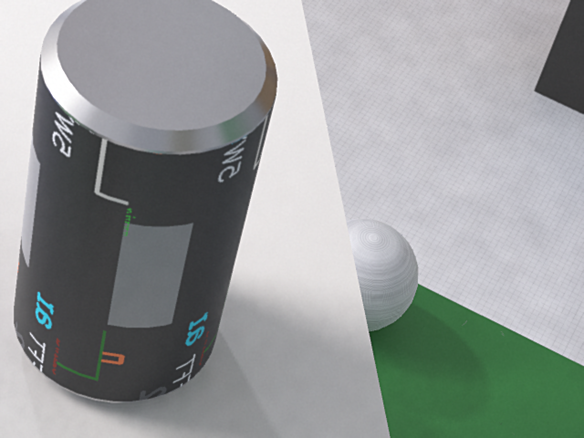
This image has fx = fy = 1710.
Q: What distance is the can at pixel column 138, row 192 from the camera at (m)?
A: ~0.46m
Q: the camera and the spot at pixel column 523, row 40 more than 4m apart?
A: No
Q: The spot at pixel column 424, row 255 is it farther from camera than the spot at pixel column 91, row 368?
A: Yes
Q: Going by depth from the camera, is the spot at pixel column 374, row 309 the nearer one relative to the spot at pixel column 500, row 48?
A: Yes
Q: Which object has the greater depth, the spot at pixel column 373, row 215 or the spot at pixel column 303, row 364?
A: The spot at pixel column 373, row 215
